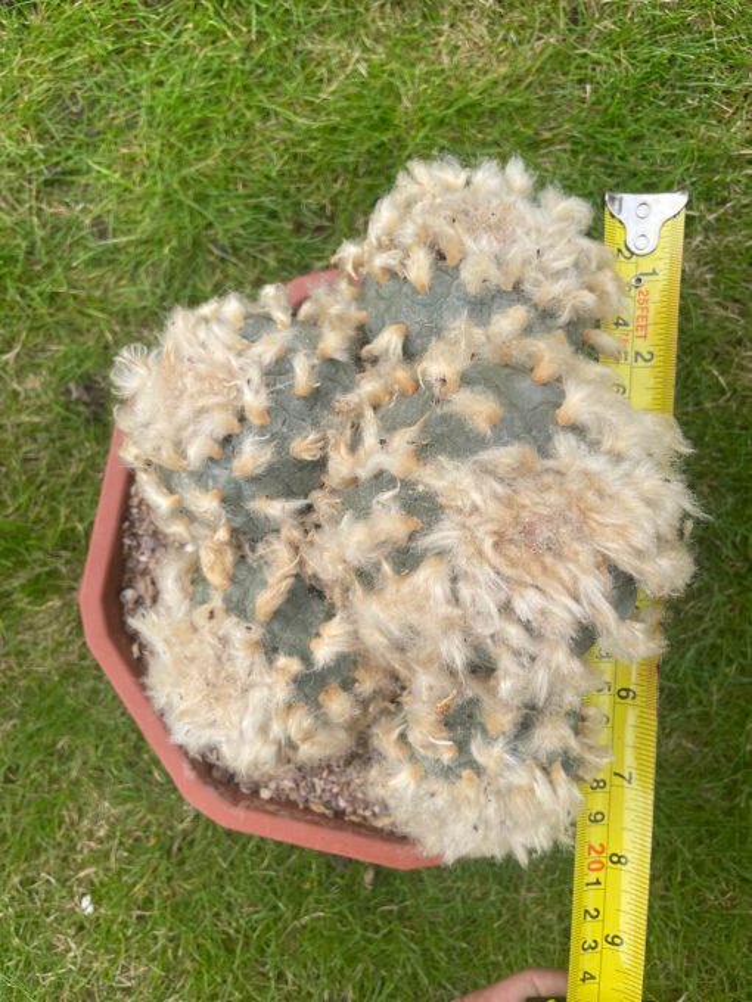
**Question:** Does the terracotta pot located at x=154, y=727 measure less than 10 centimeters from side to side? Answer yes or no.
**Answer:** no

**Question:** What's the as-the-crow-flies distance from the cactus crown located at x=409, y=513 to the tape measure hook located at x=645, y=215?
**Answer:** 16.0 centimeters or so.

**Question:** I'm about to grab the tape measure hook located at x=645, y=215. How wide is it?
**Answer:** Close to 2.1 centimeters.

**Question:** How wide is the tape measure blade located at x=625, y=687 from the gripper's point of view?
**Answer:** Around 2.0 centimeters across.

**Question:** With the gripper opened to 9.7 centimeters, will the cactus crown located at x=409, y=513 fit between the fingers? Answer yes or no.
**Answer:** no

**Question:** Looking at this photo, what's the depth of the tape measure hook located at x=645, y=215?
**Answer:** I'd say 42.2 centimeters.

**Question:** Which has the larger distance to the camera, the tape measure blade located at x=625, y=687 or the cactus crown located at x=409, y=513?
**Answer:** It's the tape measure blade.

